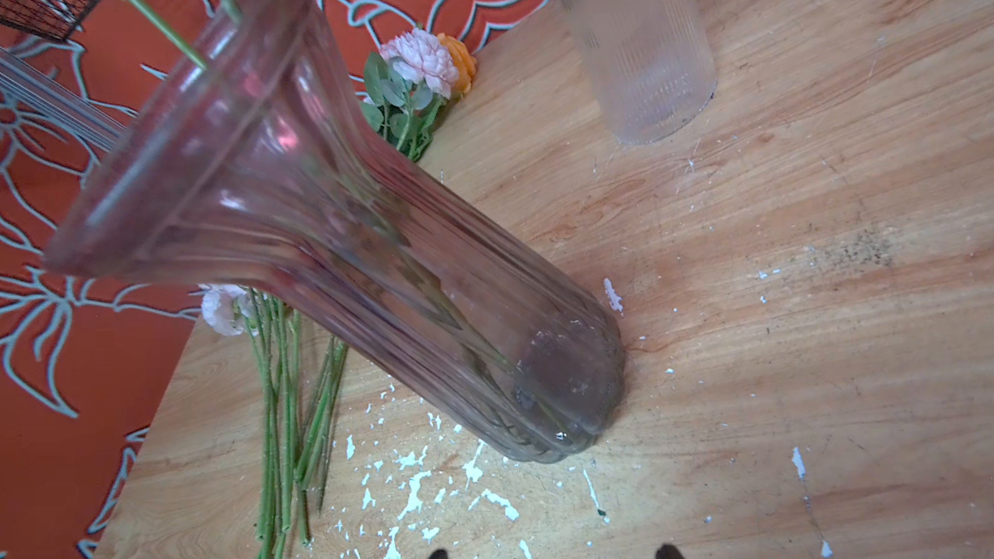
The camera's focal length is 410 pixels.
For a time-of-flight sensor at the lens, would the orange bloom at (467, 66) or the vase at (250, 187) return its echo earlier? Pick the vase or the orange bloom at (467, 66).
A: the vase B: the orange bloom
A
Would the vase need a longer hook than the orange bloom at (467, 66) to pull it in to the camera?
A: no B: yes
A
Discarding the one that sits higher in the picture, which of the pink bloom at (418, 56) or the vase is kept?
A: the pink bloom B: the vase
B
